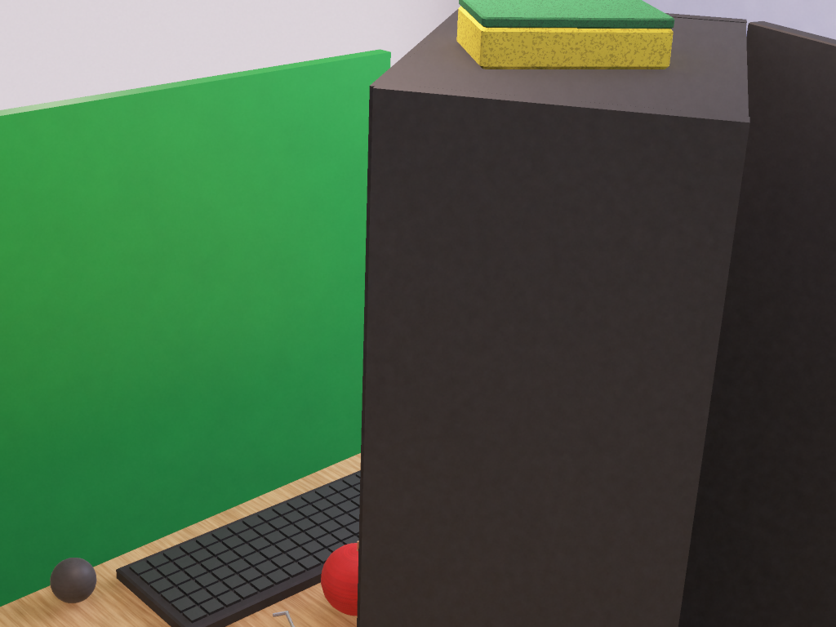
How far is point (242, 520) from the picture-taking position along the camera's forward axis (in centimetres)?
135.8

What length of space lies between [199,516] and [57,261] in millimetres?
421

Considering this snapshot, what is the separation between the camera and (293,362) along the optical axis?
5.516 feet

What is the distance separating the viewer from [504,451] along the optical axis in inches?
29.80

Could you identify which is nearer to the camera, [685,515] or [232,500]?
[685,515]

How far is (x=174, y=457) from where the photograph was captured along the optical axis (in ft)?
5.213

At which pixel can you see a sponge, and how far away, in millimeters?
(565, 34), 742 millimeters

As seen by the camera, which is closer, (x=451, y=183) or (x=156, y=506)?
(x=451, y=183)

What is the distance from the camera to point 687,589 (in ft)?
3.552

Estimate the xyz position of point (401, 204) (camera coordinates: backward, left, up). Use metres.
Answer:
(-0.713, 0.009, 0.060)

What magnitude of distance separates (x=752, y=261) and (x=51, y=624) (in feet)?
2.353

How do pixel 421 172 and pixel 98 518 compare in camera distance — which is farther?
pixel 98 518

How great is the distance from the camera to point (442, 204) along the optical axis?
0.707 m

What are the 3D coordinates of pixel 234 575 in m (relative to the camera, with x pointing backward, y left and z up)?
(-1.268, 0.178, -0.254)

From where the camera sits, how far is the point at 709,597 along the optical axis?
106.0 cm

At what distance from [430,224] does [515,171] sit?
0.187 feet

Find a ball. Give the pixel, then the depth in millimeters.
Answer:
(73, 580), 1217 millimeters

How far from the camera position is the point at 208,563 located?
1279mm

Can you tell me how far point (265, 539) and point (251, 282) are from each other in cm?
37.7
